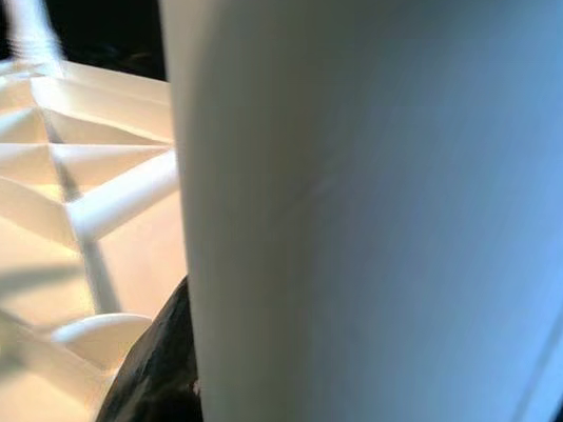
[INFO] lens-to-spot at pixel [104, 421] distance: 0.060 metres.
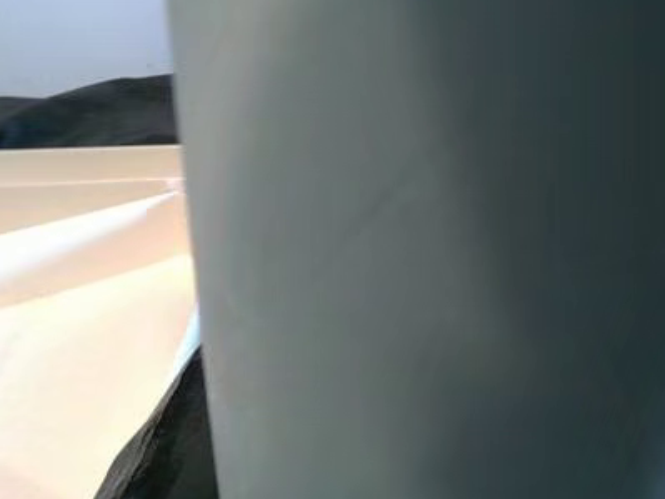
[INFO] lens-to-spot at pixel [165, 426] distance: 0.071 metres.
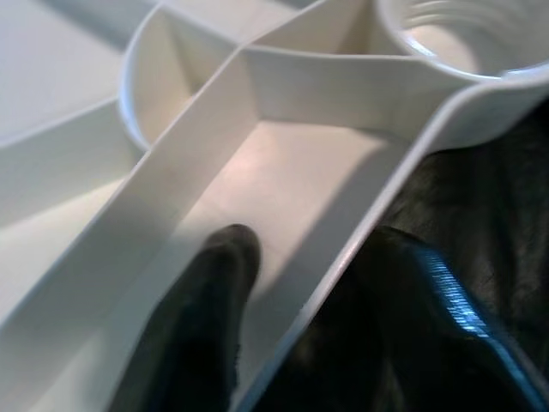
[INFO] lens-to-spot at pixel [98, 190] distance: 0.119 metres.
